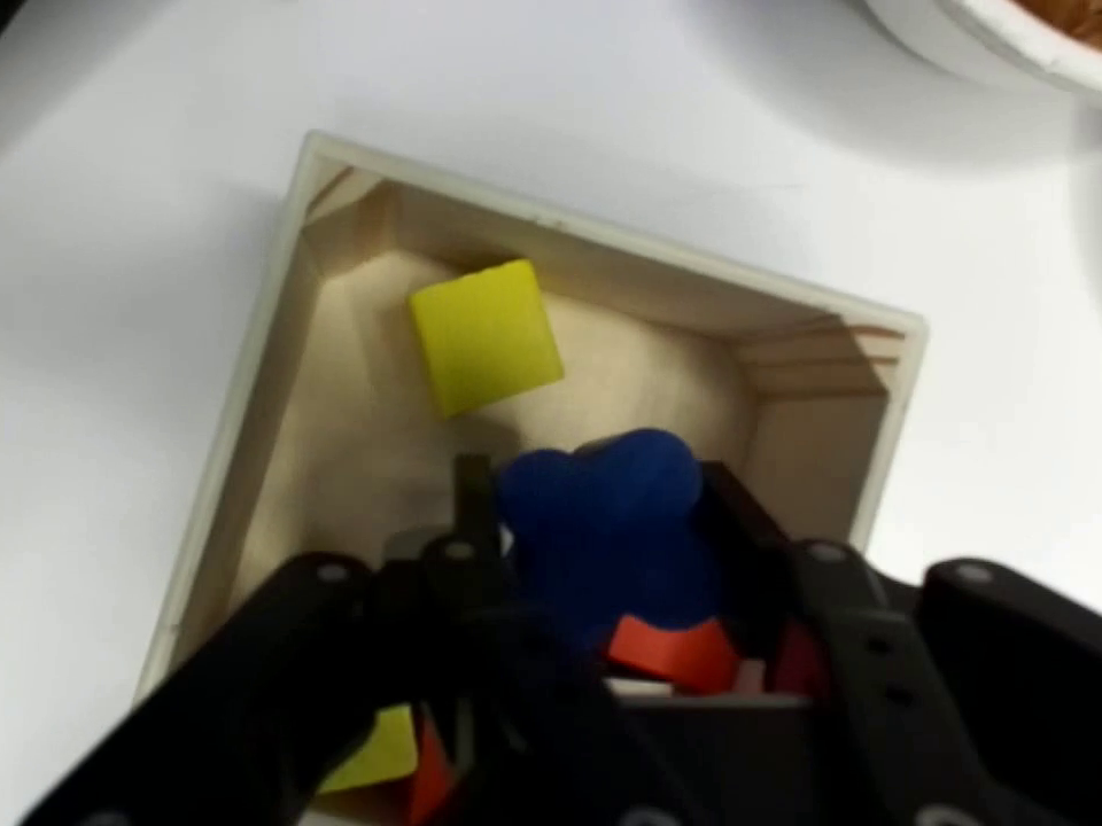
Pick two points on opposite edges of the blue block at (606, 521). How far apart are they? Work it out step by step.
Actual span ≈ 3.0 cm
Endpoints: (591, 446), (626, 615)
Apparent span = √((626 - 591)² + (615 - 446)²) = 173 px
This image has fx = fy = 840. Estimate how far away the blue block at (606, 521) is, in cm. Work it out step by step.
Depth = focal length · actual span / apparent span = 840 · 3.0 / 173 = 14.6 cm
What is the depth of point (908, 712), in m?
0.085
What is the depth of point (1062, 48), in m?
0.174
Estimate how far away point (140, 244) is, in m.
0.223
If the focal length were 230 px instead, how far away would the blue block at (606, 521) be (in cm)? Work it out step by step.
Depth = focal length · actual span / apparent span = 230 · 3.0 / 173 = 4.0 cm
